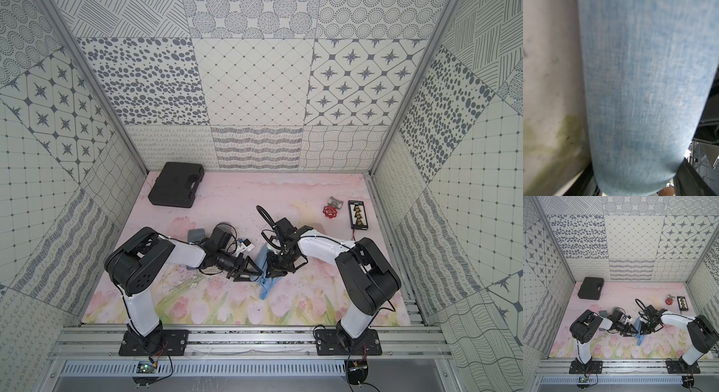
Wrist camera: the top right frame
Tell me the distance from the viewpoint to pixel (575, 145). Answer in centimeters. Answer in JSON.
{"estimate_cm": 7.1}
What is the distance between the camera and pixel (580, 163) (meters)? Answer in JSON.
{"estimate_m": 0.080}
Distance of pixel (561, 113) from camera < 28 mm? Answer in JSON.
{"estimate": false}
